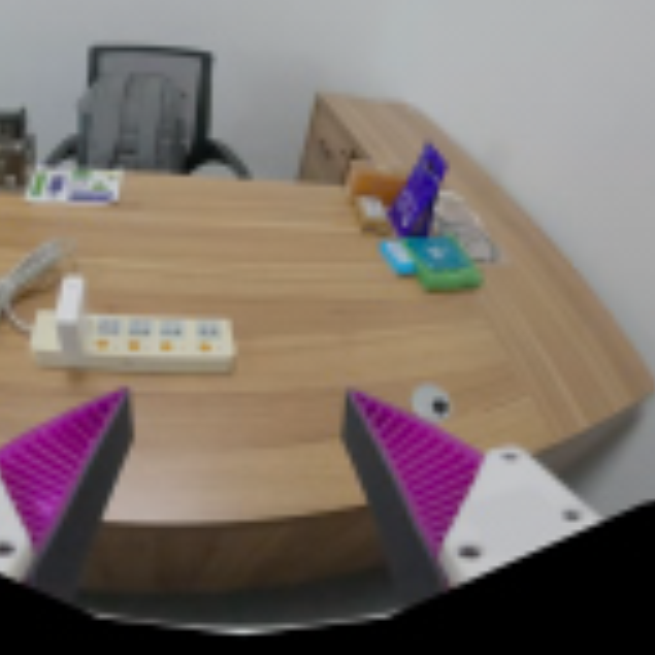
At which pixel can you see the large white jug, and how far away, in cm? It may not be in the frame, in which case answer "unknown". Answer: unknown
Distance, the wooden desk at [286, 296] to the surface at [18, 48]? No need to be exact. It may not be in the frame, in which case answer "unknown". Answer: The distance is about 168 cm.
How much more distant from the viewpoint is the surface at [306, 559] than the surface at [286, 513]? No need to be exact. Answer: It's 28 cm farther away.
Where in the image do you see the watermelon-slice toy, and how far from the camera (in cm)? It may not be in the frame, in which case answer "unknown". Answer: unknown
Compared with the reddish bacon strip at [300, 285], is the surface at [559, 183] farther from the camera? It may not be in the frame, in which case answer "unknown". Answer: unknown
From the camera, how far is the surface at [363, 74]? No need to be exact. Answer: 192 cm from the camera.
